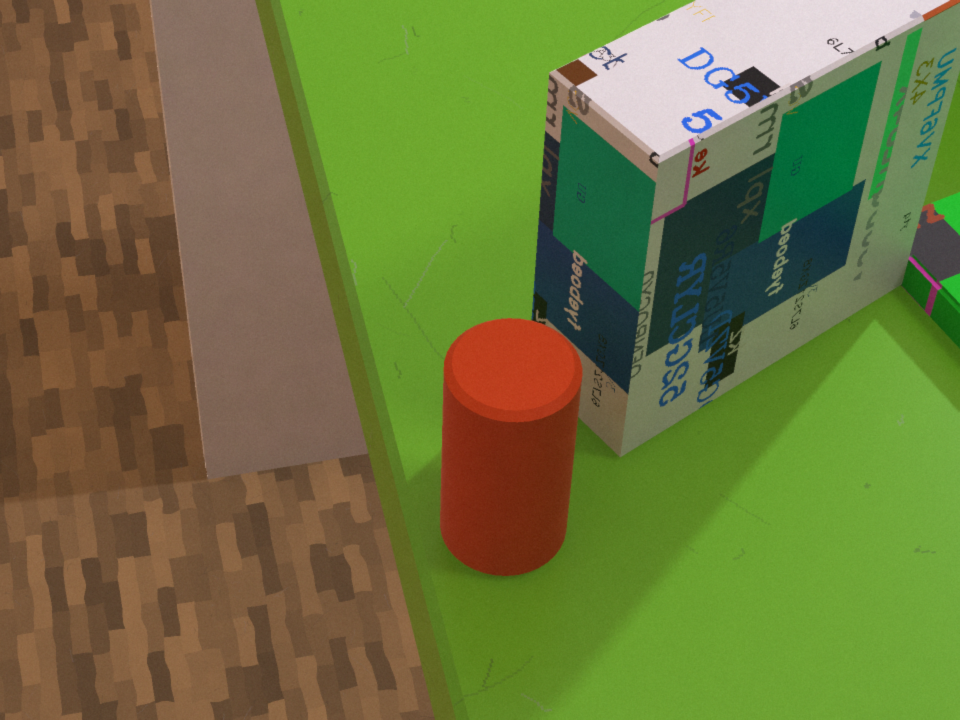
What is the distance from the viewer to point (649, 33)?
0.354 meters

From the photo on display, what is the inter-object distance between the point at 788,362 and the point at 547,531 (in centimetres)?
7.6

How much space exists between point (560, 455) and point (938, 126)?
0.351 ft

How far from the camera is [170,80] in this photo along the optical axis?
1023 millimetres

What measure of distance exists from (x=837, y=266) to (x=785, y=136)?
2.11 inches

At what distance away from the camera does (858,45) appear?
353 millimetres

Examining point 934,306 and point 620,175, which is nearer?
point 620,175

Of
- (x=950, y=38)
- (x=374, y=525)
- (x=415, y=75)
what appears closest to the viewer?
(x=950, y=38)

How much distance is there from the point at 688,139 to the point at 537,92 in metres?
0.134

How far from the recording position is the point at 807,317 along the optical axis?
1.331 ft

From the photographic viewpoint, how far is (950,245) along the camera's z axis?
421mm

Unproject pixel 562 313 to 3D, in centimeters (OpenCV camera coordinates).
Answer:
(1.6, -0.9, 38.3)

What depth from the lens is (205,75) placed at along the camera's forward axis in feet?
3.365

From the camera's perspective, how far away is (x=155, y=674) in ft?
3.838

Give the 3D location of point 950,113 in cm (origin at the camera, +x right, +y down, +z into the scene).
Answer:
(11.1, -5.8, 46.4)

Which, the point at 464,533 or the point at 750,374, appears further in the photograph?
the point at 750,374

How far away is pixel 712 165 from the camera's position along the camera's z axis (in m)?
0.344
